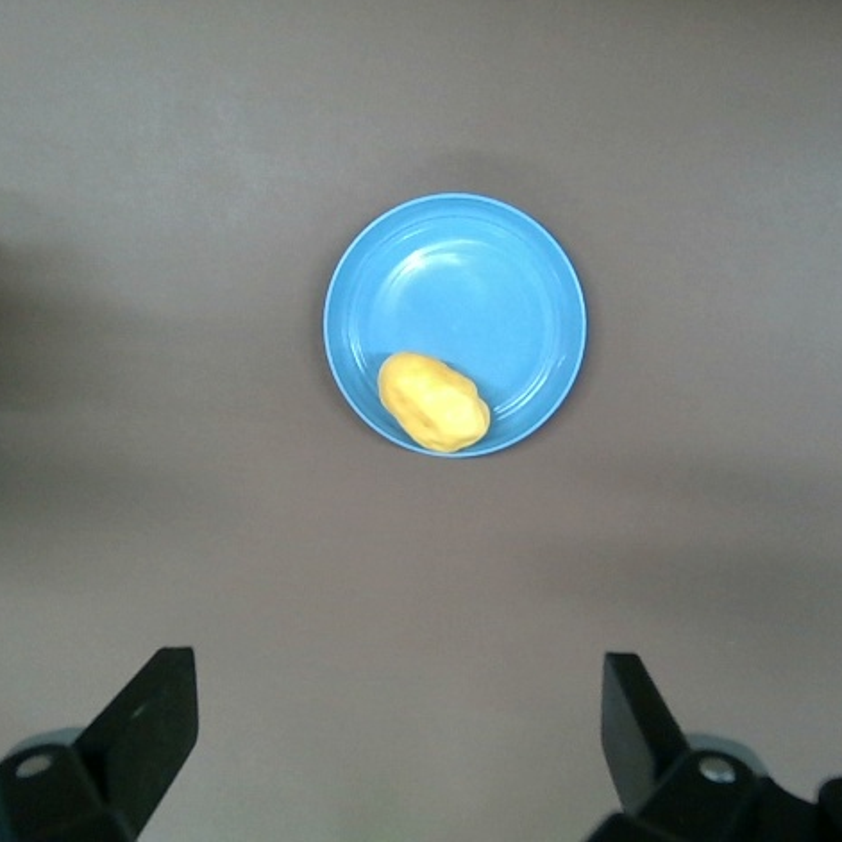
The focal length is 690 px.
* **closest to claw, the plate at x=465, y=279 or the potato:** The potato
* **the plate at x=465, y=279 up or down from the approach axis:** Up
